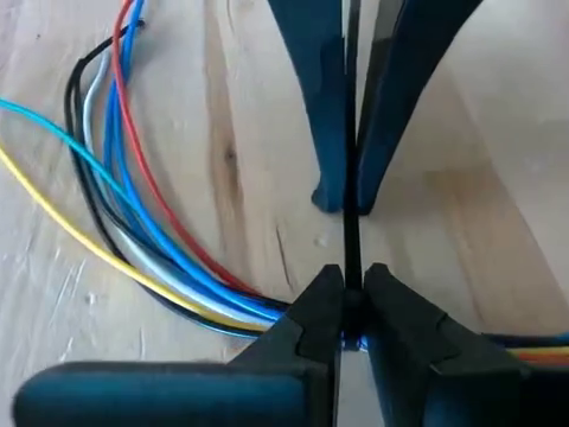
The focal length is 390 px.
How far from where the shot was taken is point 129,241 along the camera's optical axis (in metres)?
0.154

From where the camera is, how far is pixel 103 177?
0.166 metres

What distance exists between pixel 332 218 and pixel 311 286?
60 mm

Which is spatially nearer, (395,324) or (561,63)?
(395,324)

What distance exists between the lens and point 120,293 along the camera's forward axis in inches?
5.77

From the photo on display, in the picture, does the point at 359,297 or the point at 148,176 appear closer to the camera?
the point at 359,297

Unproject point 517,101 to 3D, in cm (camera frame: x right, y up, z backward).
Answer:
(10.1, 4.9, -15.8)

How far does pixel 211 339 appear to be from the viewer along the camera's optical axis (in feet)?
0.441

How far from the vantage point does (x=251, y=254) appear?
145 mm

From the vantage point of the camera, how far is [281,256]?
14.2 centimetres

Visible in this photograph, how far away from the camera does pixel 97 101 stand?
0.185m

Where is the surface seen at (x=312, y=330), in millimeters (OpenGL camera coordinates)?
(5, -21, -68)

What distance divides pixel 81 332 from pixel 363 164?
4.47 inches

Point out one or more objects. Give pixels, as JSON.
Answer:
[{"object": "thin dark zip tie", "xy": [349, 256]}]

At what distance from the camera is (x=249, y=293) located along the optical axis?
0.135m

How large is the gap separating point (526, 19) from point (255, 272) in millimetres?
179

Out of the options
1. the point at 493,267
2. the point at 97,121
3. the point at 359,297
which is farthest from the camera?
the point at 97,121

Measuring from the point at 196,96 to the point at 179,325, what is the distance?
0.103 metres
